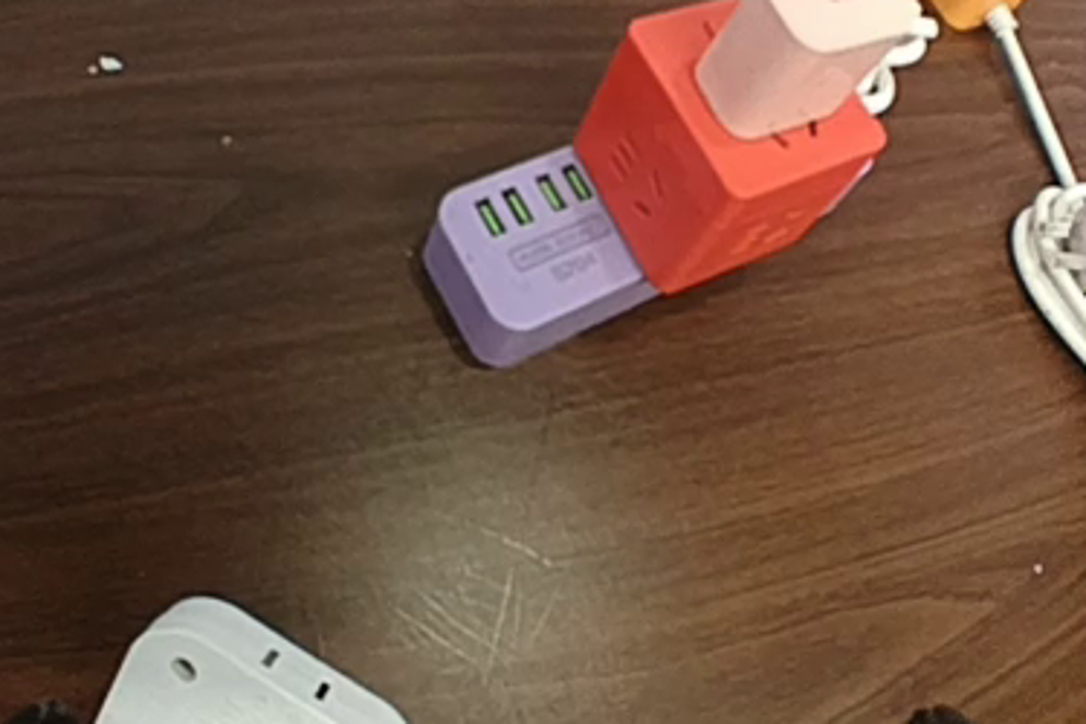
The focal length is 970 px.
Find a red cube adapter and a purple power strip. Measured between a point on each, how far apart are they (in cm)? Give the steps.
Red cube adapter: pixel (725, 149), depth ~ 24.3 cm
Purple power strip: pixel (531, 256), depth ~ 28.7 cm
Gap across the image ~ 5.5 cm
Depth gap = 28.7 - 24.3 = 4.4 cm
Straight-line distance = sqrt(gap across the image**2 + depth gap**2) = sqrt(5.5**2 + 4.4**2) = 7.0 cm
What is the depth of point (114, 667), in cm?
24.4
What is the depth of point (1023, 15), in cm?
43.4
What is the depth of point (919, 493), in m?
0.31
